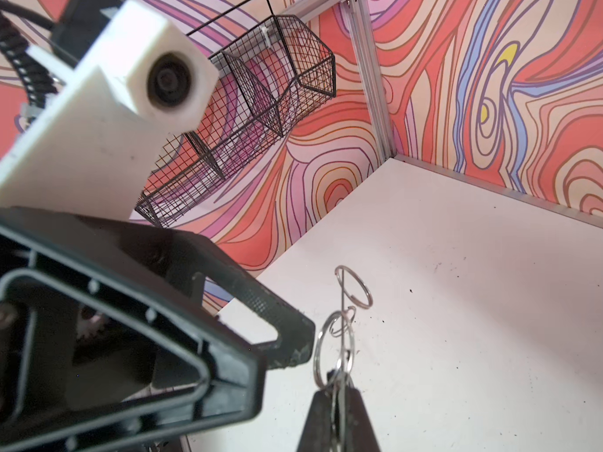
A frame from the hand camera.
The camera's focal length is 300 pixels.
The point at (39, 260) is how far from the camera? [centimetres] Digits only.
8.0

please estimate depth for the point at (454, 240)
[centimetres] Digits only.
53.7

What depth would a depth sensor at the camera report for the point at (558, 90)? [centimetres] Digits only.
42.4

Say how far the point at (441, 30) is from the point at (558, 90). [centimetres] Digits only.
22.3

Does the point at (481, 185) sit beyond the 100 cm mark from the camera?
Nope

